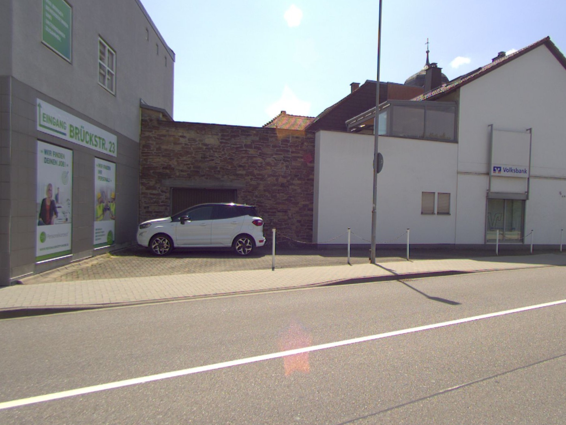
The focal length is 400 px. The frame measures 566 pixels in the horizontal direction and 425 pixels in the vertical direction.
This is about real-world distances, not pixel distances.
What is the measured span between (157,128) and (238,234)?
17.4 ft

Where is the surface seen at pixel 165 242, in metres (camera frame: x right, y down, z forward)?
(-3.71, 0.91, 12.86)

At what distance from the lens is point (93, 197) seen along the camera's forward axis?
11.4m

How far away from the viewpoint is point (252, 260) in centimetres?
1124

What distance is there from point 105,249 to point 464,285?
32.9ft

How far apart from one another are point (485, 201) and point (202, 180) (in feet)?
41.0

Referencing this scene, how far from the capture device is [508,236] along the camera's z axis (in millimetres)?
18390

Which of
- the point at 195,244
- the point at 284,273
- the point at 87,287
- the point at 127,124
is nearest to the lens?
the point at 87,287

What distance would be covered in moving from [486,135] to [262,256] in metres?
12.1

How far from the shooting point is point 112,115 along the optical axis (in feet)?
41.5

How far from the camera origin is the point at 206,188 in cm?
1562

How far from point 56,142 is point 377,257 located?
937cm

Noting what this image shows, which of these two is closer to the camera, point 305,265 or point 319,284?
point 319,284

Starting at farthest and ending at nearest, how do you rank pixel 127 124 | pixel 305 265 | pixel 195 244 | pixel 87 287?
pixel 127 124
pixel 195 244
pixel 305 265
pixel 87 287

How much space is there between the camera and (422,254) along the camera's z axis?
13993 millimetres

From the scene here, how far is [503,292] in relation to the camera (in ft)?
25.2

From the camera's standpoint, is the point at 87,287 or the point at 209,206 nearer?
the point at 87,287

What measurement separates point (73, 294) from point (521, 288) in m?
8.85

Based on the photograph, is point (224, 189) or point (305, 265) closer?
point (305, 265)

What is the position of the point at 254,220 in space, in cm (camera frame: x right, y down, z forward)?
(-92, 24, 1292)

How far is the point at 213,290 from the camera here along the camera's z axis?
7600mm

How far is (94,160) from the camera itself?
453 inches

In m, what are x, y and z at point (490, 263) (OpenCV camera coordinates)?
(6.46, 1.53, 12.02)
